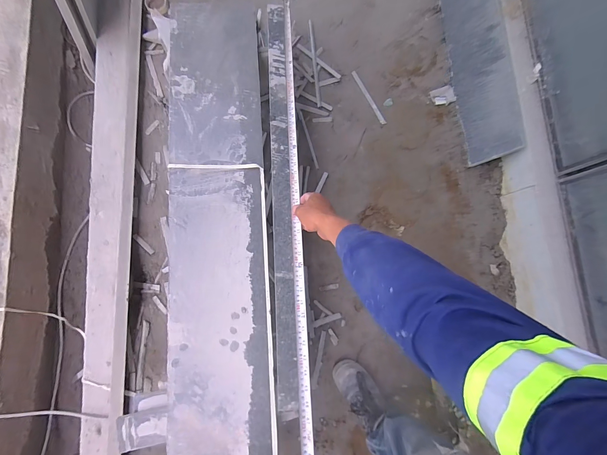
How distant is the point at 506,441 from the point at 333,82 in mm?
1225

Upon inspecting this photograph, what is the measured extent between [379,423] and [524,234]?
2.609 feet

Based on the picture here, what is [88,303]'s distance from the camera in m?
0.962

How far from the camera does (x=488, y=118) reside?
109.3 centimetres

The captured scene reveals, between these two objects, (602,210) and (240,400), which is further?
(602,210)

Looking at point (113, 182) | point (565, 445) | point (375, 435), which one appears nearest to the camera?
point (565, 445)

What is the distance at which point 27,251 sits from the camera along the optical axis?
3.536 ft

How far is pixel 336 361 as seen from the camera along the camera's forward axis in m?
1.014

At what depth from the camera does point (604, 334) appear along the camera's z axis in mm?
852

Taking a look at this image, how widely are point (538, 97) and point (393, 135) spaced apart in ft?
1.617

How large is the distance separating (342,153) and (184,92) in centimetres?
58.4

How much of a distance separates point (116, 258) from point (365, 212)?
2.988 feet

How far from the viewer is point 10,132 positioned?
1.080 meters

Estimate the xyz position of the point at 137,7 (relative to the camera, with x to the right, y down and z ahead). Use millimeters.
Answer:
(-652, -862, 1131)

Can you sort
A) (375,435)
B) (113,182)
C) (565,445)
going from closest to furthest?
1. (565,445)
2. (375,435)
3. (113,182)

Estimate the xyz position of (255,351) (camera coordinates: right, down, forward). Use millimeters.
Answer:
(-128, 328, 766)

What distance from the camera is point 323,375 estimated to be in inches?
39.41

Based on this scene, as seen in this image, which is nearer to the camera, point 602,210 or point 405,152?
point 602,210

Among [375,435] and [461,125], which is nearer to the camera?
[375,435]

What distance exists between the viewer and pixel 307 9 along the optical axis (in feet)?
3.920

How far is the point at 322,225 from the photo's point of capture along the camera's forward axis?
0.528 meters

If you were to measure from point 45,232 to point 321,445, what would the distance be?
131.3cm

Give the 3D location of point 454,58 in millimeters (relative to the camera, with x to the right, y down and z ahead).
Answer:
(632, -708, 1213)
